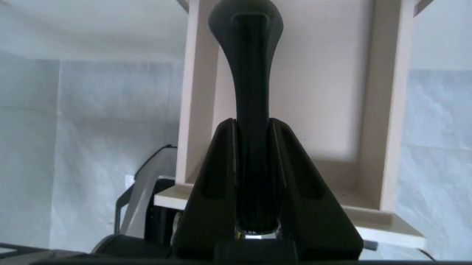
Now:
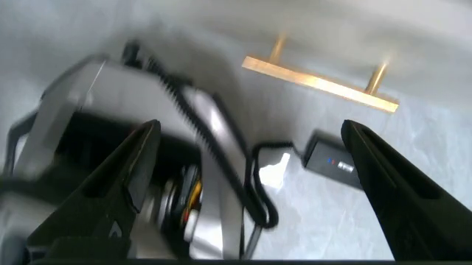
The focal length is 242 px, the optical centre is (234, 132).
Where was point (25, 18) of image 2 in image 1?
[107, 159]
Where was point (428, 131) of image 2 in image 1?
[410, 185]
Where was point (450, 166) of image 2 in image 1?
[442, 211]
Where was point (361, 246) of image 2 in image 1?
out of view
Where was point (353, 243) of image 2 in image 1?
out of view
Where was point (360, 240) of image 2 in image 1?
out of view
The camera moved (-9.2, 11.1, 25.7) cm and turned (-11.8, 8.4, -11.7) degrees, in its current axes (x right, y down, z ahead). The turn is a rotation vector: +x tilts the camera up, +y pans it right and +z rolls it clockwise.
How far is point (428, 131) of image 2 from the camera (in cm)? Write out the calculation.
Match in image 1: (410, 185)
Lens distortion: small
With the camera's turn undone = (410, 185) rotated by (11.8, -8.4, 11.7) degrees = (348, 159)
Parallax in x = 348 - 428 = -80 px
Pixels from centre = 348 - 234 = 114 px
Depth = (focal length * move right - pixels from centre * move ahead) / parallax = (242 * (-9.2) - 114 * 25.7) / (-80) = (-2226.4 - 2929.8) / (-80) = -5156.2 / (-80) = 64.5 cm
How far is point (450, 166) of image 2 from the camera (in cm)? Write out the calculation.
Match in image 1: (442, 211)
Lens distortion: small
With the camera's turn undone = (442, 211) rotated by (11.8, -8.4, 11.7) degrees = (366, 185)
Parallax in x = 366 - 450 = -84 px
Pixels from centre = 366 - 234 = 132 px
Depth = (focal length * move right - pixels from centre * move ahead) / parallax = (242 * (-9.2) - 132 * 25.7) / (-84) = (-2226.4 - 3392.4) / (-84) = -5618.8 / (-84) = 66.9 cm
